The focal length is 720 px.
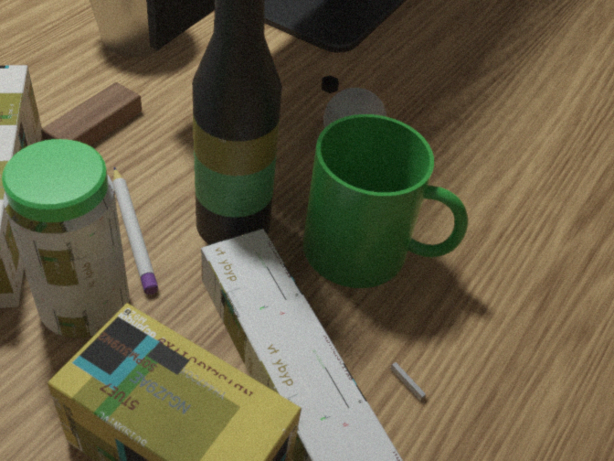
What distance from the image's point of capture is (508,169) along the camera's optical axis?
663 mm

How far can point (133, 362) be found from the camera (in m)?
0.41

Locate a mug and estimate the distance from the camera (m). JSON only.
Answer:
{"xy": [370, 222], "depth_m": 0.500}

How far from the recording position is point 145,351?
417 millimetres

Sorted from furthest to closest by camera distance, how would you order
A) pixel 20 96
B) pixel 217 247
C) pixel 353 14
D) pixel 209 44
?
pixel 353 14
pixel 20 96
pixel 217 247
pixel 209 44

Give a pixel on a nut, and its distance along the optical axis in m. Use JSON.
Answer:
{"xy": [330, 84], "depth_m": 0.708}

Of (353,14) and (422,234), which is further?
(353,14)

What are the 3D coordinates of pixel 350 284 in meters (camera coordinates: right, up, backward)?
(0.033, -0.041, -0.553)

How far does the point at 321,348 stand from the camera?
1.545 feet

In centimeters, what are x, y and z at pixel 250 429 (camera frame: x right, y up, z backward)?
(-3.0, -10.8, -39.2)

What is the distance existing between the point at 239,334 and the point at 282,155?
21.1 centimetres

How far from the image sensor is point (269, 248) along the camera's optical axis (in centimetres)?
52.2

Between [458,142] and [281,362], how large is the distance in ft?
1.05

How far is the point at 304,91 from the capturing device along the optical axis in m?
0.71

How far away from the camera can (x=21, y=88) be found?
1.859 feet

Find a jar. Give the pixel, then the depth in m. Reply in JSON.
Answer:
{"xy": [67, 234], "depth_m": 0.419}

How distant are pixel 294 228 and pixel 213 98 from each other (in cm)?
16.0

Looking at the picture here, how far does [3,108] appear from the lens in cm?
54.9

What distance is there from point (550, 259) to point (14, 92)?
448 millimetres
